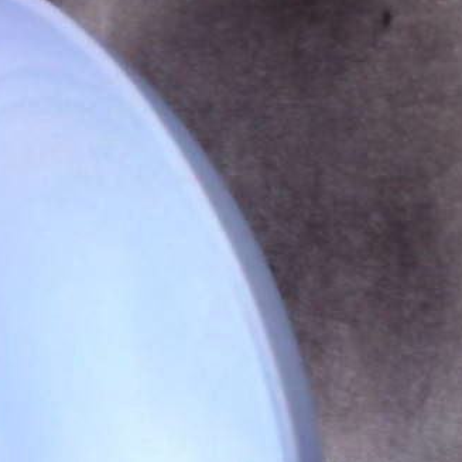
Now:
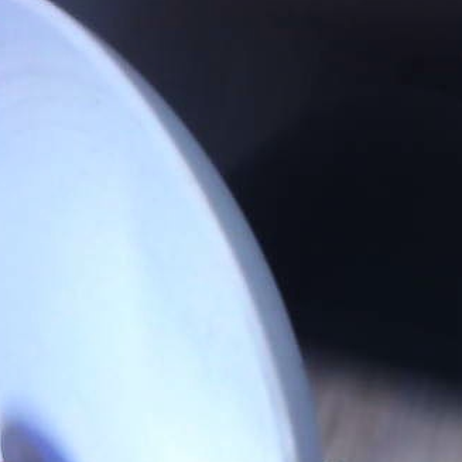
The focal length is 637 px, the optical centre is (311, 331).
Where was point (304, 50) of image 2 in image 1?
out of view
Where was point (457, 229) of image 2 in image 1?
out of view
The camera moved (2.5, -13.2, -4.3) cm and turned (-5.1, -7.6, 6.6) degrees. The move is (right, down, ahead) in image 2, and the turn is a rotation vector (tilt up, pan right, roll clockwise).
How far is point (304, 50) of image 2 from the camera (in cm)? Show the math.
In image 1: out of view, so can't triangulate
Depth by eye ~ 18.6 cm
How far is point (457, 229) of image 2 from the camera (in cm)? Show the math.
In image 1: out of view, so can't triangulate
Depth by eye ~ 17.0 cm
